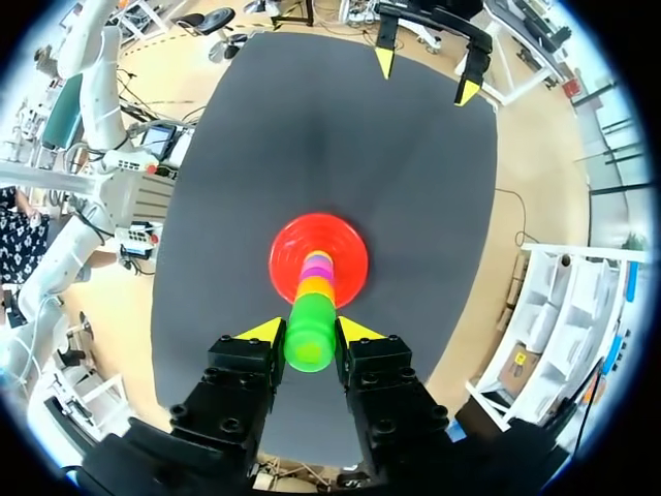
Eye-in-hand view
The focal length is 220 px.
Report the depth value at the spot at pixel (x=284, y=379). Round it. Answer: I'd say 40cm.
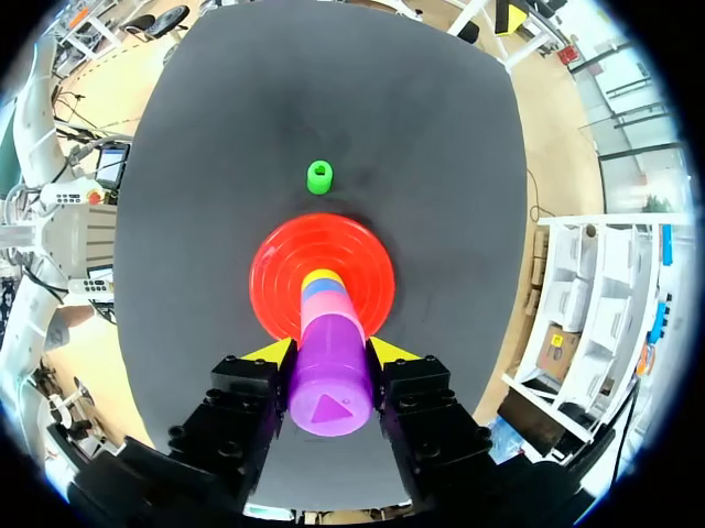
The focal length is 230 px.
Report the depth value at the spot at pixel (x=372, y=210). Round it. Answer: I'd say 28cm.
